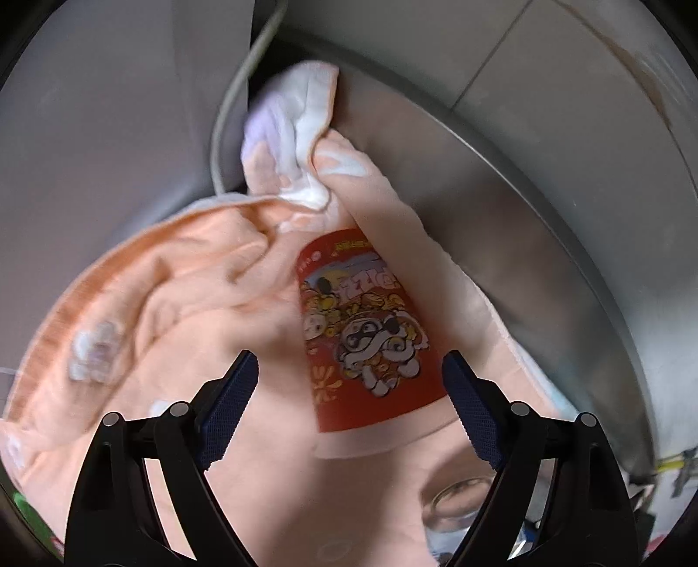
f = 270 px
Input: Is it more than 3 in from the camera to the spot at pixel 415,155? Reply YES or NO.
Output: YES
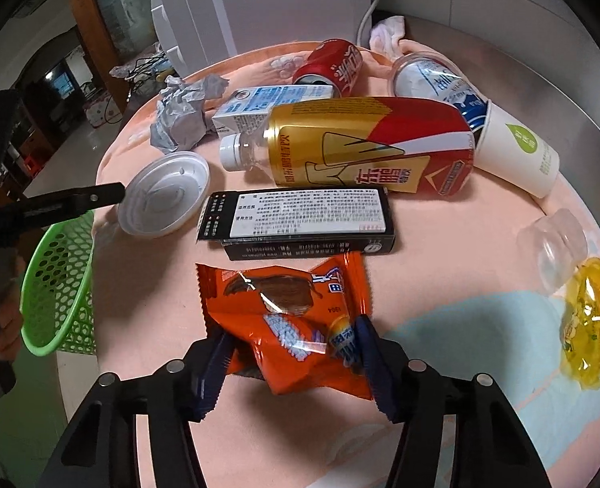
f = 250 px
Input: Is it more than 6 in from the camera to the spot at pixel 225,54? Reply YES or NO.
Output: YES
